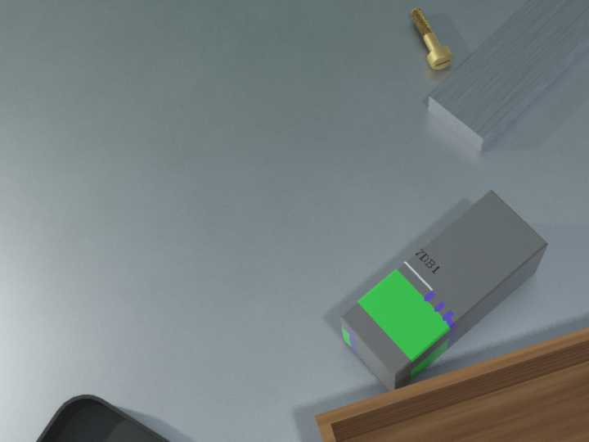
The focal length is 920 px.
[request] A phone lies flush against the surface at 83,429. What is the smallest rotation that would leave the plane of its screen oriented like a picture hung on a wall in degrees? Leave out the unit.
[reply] 90
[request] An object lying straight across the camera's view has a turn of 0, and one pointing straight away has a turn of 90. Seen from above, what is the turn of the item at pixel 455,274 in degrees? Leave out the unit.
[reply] 40
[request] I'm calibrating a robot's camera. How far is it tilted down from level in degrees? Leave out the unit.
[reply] 67
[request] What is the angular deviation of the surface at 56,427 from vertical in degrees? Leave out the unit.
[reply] 0
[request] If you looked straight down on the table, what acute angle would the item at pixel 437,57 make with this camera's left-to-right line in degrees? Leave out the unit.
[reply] 69
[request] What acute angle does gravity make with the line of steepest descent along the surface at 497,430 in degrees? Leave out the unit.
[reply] 90
